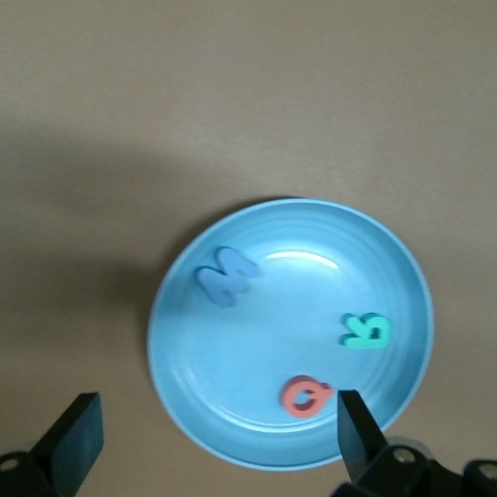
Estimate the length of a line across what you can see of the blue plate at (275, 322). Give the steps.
Real span ≈ 19.6 cm
Edge pixels: (166, 410), (412, 255)
Apparent span = √((412 - 166)² + (410 - 255)²) = 291 px
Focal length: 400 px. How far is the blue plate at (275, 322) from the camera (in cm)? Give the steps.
Distance from the camera = focal length · real span / apparent span = 400 · 19.6 / 291 = 26.9 cm
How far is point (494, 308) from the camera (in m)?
0.315
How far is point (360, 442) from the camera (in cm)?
11.7
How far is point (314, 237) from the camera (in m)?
0.279
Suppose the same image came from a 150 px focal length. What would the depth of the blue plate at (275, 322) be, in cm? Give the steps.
Distance from the camera = focal length · real span / apparent span = 150 · 19.6 / 291 = 10.1 cm
